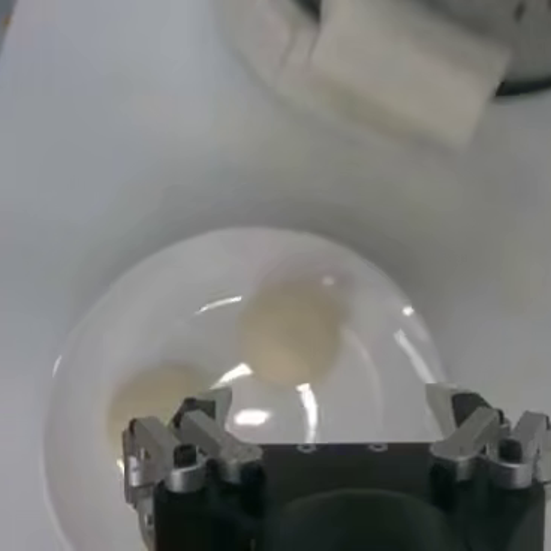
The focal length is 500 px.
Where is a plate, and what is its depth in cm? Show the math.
Position in the image: (156, 331)
Endpoints: (45, 439), (407, 302)
Apparent size = sqrt((407 - 45)**2 + (439 - 302)**2) = 387 px
True size ~ 29.5 cm
Depth = focal length * true size / apparent size = 500 * 29.5 / 387 = 38.1 cm
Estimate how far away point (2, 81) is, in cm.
35.2
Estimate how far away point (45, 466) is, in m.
0.357
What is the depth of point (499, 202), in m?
0.442
